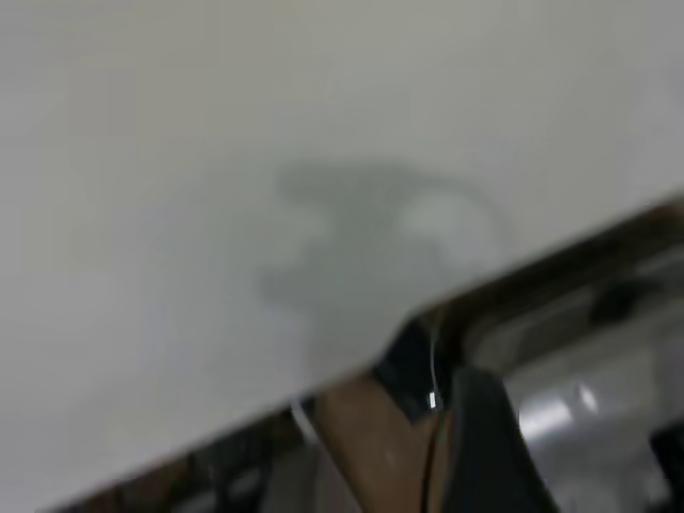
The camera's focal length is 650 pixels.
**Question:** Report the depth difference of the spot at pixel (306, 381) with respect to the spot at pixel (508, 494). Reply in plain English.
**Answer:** 43.2 centimeters behind.

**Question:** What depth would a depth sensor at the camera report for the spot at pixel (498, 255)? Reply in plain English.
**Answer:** Its depth is about 49.7 centimeters.

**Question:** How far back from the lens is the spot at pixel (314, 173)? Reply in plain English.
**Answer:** 49.2 centimeters or so.

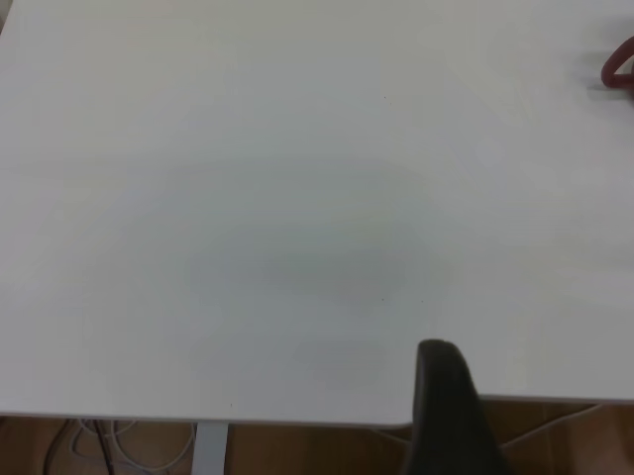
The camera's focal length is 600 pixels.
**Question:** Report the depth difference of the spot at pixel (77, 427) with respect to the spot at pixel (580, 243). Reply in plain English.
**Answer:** 85.0 centimeters behind.

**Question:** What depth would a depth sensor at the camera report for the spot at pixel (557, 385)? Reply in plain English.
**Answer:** Its depth is about 46.4 centimeters.

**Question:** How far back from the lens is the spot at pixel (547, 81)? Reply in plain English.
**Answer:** 58.8 centimeters or so.

